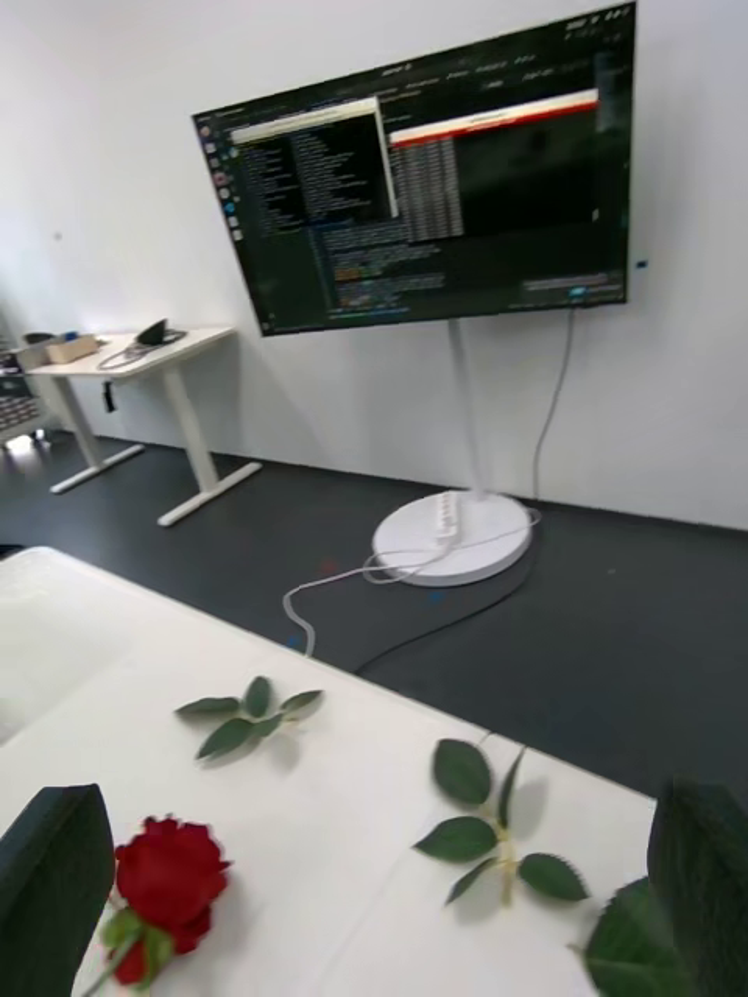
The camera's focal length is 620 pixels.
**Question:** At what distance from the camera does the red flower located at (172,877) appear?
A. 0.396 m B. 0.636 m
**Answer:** A.

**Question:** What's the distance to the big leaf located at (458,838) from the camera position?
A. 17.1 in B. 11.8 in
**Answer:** A.

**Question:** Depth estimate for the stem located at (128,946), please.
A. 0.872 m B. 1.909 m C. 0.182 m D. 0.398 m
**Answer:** D.

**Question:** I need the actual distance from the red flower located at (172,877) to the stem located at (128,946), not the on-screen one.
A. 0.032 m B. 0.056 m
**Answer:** B.

